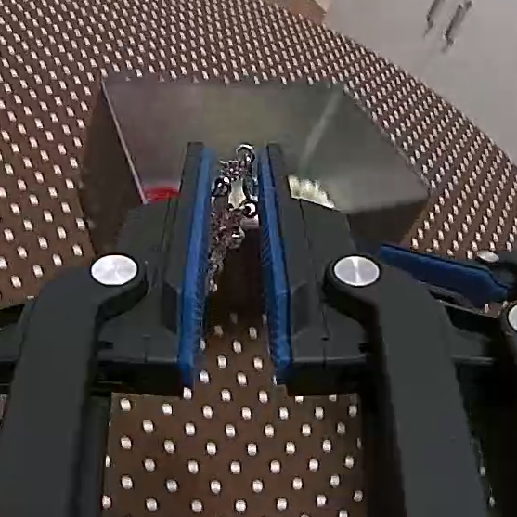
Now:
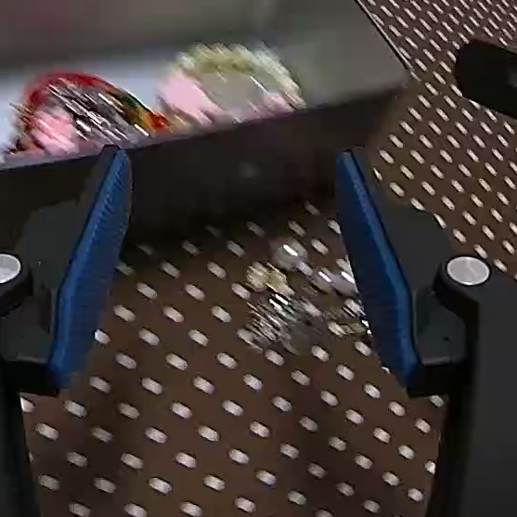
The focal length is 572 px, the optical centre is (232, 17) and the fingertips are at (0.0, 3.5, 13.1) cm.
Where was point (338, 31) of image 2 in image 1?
[368, 169]
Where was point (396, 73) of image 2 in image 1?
[421, 192]
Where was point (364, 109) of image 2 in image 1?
[394, 214]
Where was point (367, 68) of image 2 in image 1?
[391, 190]
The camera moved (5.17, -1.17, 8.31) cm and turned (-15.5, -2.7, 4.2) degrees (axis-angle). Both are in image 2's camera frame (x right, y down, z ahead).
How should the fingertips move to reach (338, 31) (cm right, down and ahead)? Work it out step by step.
Match in image 1: (368, 169)
Lens distortion: too large to triangulate
Estimated depth: about 22.5 cm
Right of the camera = (x - centre x) * depth / focal length = (338 - 232) * 22.5 / 572 = 4.2 cm
Down from the camera = (y - centre y) * depth / focal length = (31 - 17) * 22.5 / 572 = 0.6 cm
Offset = (right, down, depth) - fingertips = (4.2, 0.6, 22.5) - (0.0, 3.5, 13.1) = (4.2, -2.9, 9.4) cm
If I closed now, would that point be between the fingertips? no
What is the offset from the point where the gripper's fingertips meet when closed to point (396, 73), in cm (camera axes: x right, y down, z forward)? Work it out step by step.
Match in image 1: (421, 192)
Lens distortion: too large to triangulate
Estimated depth: about 19.4 cm
Right of the camera: about 5.8 cm
Down from the camera: about 2.0 cm
Offset = (right, down, depth) - fingertips = (5.8, 2.0, 19.4) - (0.0, 3.5, 13.1) = (5.8, -1.5, 6.3) cm
If I closed now, would that point be between the fingertips? no
